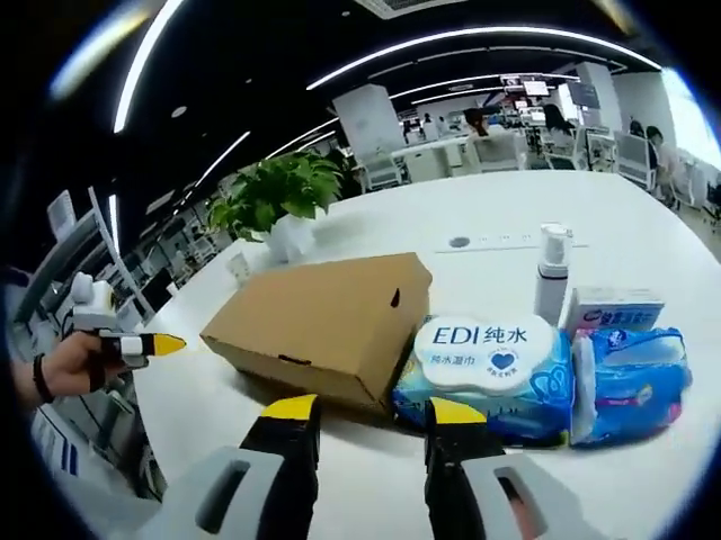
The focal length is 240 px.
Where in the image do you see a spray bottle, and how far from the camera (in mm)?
(549, 287), 164 mm

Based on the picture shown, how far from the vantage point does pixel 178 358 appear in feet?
1.449

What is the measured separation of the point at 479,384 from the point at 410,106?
21.690 ft

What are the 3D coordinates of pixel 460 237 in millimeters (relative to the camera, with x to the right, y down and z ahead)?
(168, -99, 429)

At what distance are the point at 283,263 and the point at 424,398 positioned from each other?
0.604m

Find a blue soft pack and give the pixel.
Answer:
[631,377]

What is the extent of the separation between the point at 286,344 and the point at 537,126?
11.499 feet

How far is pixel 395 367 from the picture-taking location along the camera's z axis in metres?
0.188

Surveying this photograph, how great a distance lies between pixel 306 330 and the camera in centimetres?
20.0

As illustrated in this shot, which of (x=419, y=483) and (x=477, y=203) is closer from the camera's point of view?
(x=419, y=483)

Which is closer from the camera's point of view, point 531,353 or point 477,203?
point 531,353

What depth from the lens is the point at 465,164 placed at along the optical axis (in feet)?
12.298

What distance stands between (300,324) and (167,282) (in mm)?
2566

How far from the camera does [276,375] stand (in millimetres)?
225

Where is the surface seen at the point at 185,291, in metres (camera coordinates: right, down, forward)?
(-1.036, 0.012, 1.022)

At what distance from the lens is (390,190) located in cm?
98.3

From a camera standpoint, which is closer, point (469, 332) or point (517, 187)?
point (469, 332)

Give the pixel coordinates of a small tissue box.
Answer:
(614, 309)

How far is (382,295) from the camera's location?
20.2cm

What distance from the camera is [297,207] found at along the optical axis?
1.751ft
